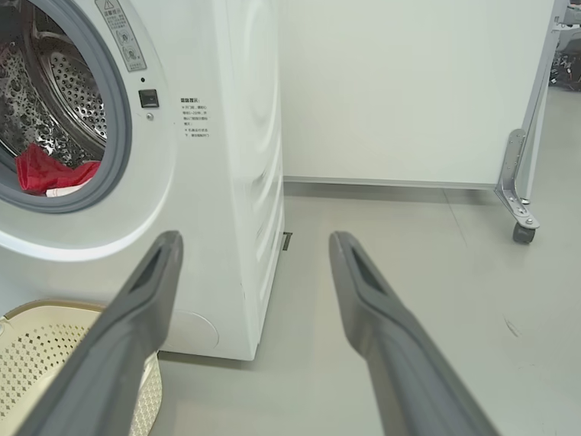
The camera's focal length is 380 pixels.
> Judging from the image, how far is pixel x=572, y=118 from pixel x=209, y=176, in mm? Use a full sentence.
Between pixel x=572, y=118 and pixel x=209, y=176, the distance is 2067 millimetres.
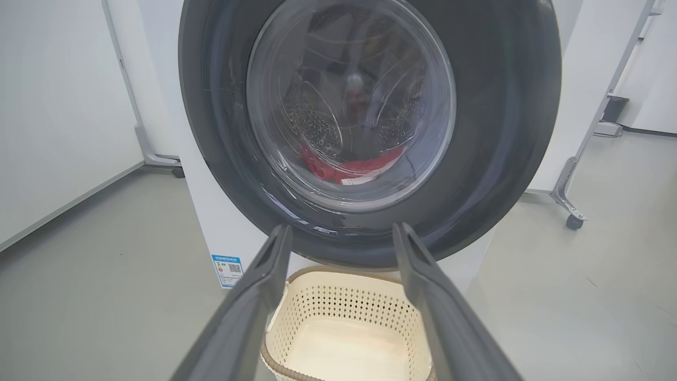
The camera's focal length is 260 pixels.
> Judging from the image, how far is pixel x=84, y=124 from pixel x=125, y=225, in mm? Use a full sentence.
Between pixel x=84, y=124 and pixel x=125, y=225, the distance is 385 millimetres.
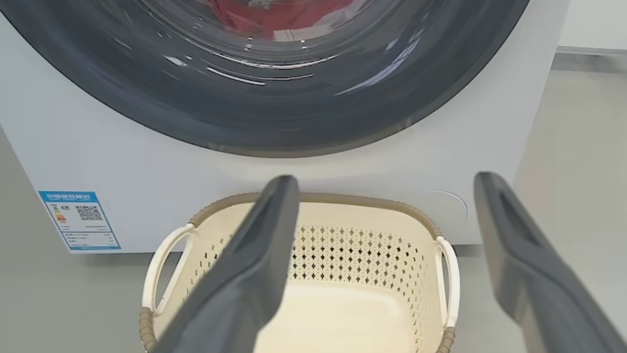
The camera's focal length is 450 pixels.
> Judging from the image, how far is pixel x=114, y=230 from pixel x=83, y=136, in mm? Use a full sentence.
Between pixel x=114, y=230 and pixel x=83, y=136, the distance is 149 millimetres.
